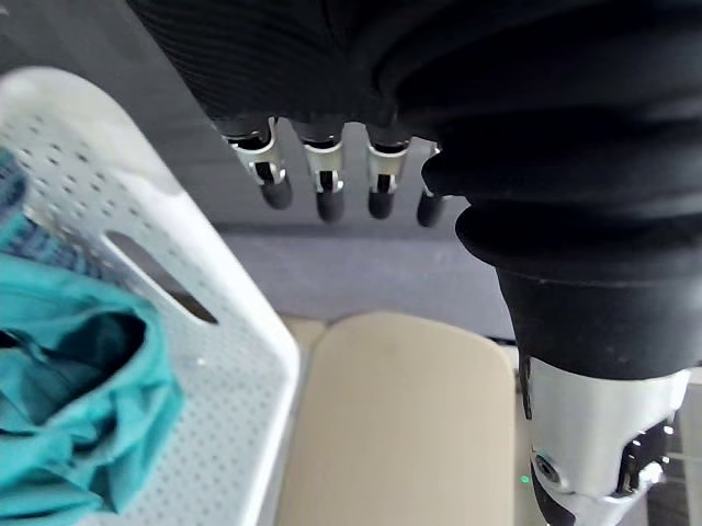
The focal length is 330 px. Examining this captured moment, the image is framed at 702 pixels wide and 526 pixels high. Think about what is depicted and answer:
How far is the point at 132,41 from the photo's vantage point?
19.5cm

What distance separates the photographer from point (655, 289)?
0.197 ft

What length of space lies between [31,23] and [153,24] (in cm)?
21.3

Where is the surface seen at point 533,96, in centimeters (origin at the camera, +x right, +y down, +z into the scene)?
(2.5, -2.6, 4.8)

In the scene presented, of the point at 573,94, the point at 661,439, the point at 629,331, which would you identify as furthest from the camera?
the point at 661,439

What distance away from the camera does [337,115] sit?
0.246 ft

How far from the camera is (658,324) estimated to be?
66mm

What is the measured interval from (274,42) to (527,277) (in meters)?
0.069

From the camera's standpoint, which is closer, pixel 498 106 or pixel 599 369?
pixel 498 106

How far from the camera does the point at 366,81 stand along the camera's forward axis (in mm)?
67

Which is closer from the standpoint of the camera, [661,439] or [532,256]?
[532,256]

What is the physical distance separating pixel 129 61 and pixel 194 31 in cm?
19.9

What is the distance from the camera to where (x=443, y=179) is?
0.222 ft

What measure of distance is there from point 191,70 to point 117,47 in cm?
18.6

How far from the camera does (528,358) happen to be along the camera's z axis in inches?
3.61

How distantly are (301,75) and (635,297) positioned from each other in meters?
0.080

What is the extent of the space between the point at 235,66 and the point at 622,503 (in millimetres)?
170

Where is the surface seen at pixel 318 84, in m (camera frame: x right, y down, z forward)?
(-0.009, -0.041, 0.072)

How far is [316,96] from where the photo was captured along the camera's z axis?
74mm

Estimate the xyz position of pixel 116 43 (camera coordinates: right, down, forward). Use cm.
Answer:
(-14.4, -13.8, 19.7)

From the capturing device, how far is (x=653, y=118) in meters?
0.046

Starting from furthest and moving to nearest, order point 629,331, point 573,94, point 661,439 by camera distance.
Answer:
point 661,439 → point 629,331 → point 573,94
